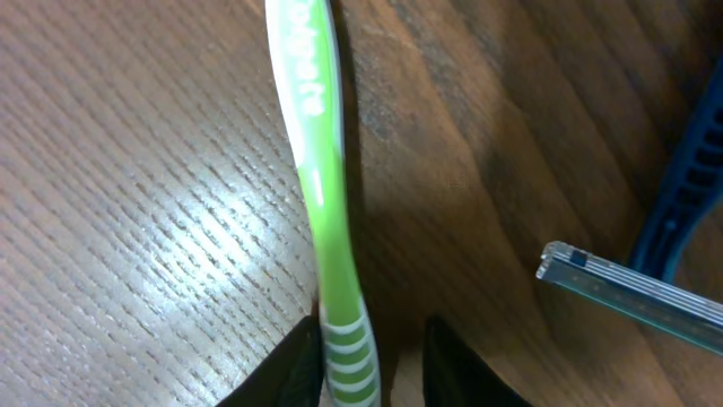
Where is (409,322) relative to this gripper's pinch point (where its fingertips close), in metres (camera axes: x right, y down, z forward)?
(0.013, -0.003, 0.001)

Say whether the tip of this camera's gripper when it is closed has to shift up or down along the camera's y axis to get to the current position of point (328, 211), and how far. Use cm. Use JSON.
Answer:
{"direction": "up", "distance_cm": 3.2}

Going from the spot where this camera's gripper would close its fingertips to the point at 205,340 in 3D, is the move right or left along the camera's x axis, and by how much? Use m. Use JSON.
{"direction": "left", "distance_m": 0.042}

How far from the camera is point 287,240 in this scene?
92mm

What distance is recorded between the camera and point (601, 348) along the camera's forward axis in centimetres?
9.7

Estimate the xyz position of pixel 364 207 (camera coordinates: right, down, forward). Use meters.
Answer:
(0.000, 0.001, 0.090)

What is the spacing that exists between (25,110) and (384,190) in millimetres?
88

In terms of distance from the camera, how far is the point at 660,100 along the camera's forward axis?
0.278 feet

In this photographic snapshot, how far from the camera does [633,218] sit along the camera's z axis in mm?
90

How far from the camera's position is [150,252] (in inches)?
3.66

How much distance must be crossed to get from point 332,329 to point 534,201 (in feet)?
0.19

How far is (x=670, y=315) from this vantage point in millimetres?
76

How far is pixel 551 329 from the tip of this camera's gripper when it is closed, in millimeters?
50

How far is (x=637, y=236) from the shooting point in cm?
9.1

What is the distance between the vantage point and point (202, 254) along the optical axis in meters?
0.09

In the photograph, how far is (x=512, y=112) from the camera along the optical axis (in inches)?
3.37

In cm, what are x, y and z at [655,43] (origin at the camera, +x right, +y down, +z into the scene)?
(6.6, -3.7, 8.2)

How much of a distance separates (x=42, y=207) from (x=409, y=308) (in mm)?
96

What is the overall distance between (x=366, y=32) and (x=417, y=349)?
0.263ft

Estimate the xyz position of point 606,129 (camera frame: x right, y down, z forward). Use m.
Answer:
(0.057, -0.018, 0.086)

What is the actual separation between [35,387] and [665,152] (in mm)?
175

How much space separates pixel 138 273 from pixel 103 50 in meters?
0.05
